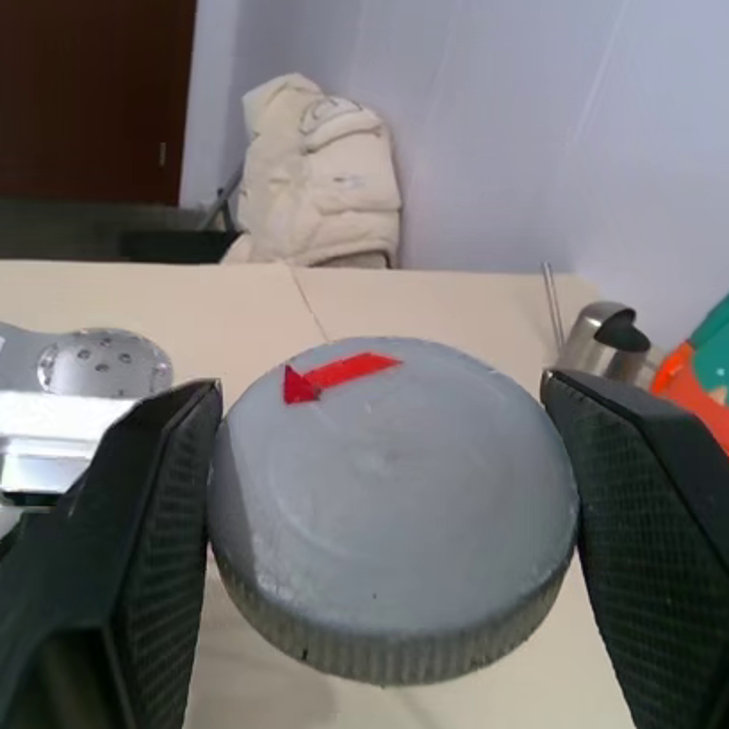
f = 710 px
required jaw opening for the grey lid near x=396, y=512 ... 4.5 centimetres.
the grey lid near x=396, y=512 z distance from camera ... 8.3 centimetres.
